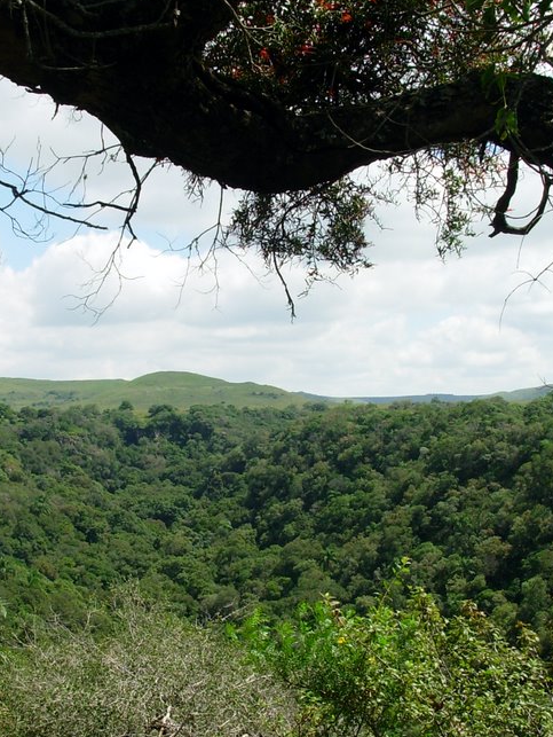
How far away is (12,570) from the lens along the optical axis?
38.1 meters

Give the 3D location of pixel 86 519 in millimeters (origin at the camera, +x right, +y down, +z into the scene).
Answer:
(-12072, 9599, 54515)

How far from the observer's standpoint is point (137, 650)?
1347cm

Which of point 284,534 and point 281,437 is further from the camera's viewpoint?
point 281,437

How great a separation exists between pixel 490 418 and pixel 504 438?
21.5 feet

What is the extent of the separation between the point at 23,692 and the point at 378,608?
7544mm

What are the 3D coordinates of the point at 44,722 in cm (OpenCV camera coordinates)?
(-341, 520, 1231)

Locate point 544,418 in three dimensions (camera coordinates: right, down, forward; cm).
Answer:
(1285, 249, 4284)

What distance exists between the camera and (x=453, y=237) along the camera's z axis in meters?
4.28

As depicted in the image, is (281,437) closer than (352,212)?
No

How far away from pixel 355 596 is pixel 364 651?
25.3 meters

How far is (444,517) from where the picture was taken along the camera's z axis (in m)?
35.1

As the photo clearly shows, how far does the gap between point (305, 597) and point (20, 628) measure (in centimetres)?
1458

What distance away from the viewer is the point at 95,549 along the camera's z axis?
162 ft

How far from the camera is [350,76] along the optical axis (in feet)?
11.3

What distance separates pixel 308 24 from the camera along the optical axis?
135 inches

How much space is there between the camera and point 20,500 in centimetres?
5123

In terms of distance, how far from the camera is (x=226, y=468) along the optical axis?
70.9 meters

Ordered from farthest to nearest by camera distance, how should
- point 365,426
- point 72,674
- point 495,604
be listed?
point 365,426 → point 495,604 → point 72,674

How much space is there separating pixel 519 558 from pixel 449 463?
13893 millimetres

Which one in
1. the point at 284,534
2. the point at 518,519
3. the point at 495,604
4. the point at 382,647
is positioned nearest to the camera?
the point at 382,647

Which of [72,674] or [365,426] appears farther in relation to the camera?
[365,426]

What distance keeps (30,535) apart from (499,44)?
46498mm
